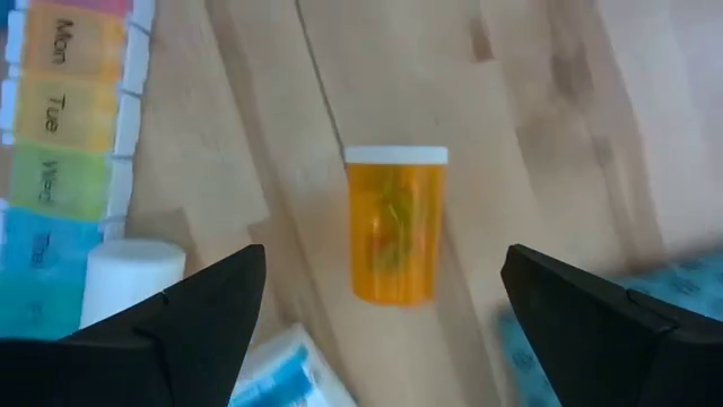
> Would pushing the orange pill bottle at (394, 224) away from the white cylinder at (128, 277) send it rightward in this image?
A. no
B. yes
B
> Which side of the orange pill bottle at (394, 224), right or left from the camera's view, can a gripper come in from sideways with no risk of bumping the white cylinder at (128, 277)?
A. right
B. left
A
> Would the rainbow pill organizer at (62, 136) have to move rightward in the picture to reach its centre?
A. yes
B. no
A
